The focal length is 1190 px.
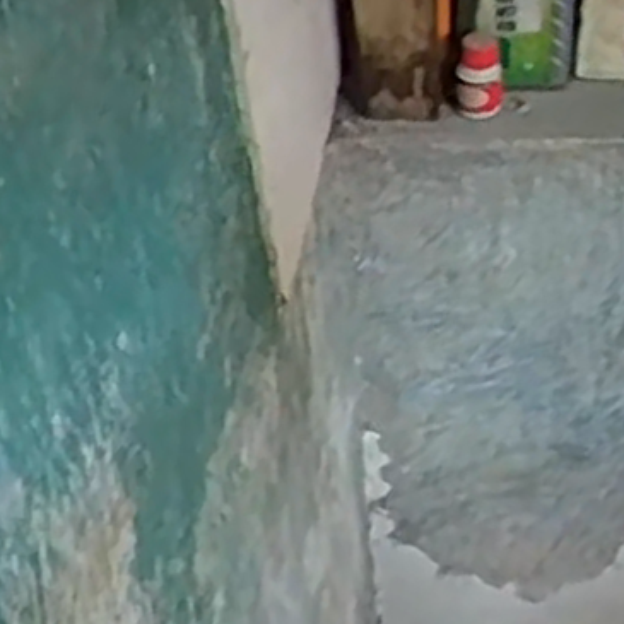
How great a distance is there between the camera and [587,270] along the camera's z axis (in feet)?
3.779

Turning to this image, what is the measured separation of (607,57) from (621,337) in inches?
10.99

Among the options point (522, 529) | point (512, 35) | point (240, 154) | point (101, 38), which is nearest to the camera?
point (101, 38)

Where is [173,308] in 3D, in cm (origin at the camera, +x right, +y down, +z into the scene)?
(-7.5, -0.2, 64.6)

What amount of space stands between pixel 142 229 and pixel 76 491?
0.476 ft

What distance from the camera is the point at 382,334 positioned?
125.7 centimetres

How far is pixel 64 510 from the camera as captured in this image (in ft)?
1.642

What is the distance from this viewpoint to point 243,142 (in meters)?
0.793

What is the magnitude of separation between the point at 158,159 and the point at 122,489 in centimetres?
17.1

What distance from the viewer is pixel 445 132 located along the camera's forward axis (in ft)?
3.557

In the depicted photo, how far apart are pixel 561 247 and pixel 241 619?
0.504 meters

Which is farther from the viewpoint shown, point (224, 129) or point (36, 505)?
point (224, 129)

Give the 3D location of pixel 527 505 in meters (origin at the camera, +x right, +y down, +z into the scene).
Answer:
(0.248, 0.222, 1.384)

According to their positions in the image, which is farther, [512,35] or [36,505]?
[512,35]

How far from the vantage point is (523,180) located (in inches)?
43.06

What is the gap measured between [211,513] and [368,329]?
0.551 m

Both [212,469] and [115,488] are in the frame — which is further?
[212,469]

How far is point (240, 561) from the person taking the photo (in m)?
0.807

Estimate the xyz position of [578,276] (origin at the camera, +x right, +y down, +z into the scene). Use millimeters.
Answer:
(259, -35, 1157)

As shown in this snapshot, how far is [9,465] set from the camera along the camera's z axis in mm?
449

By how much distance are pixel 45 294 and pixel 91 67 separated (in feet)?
0.368

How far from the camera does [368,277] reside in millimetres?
1165

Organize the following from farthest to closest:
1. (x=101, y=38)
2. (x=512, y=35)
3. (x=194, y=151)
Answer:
(x=512, y=35) > (x=194, y=151) > (x=101, y=38)
